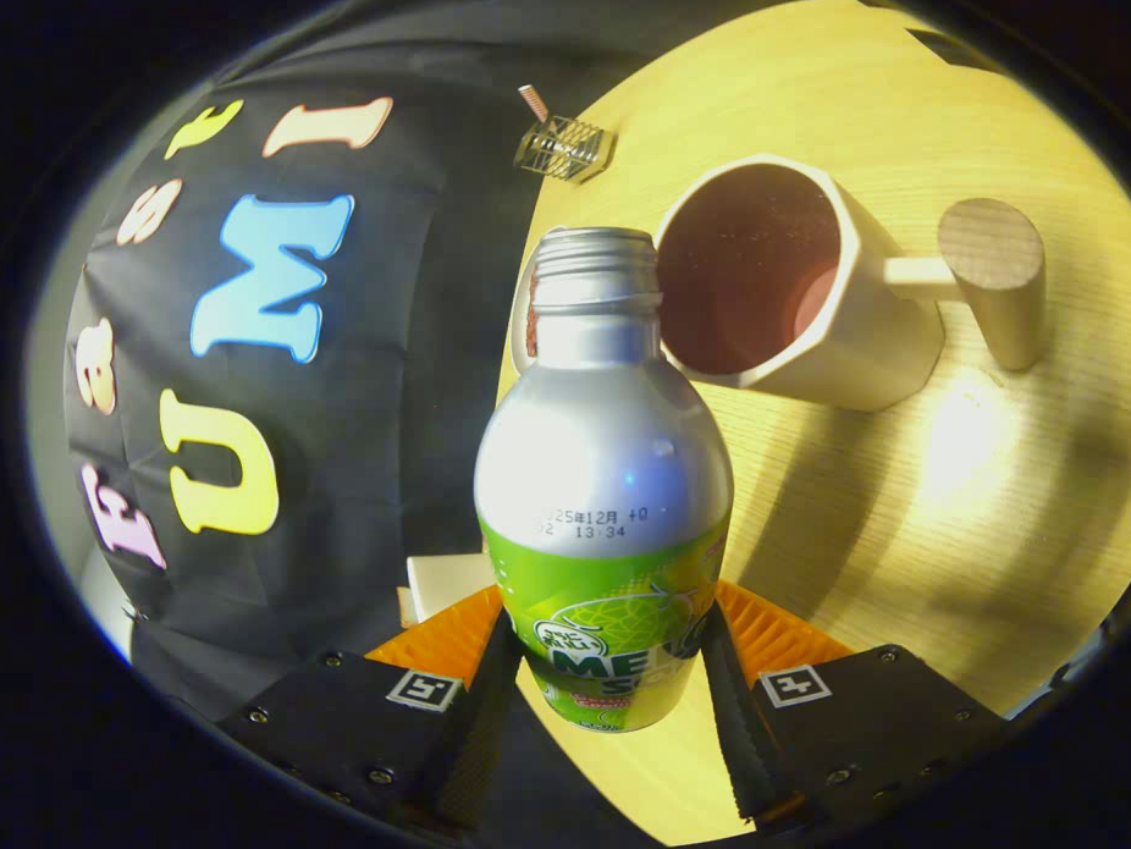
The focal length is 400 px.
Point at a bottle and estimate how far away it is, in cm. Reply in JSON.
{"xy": [602, 462], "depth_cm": 7.7}
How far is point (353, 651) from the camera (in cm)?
66.1
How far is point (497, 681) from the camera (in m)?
0.088
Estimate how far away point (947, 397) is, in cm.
14.7
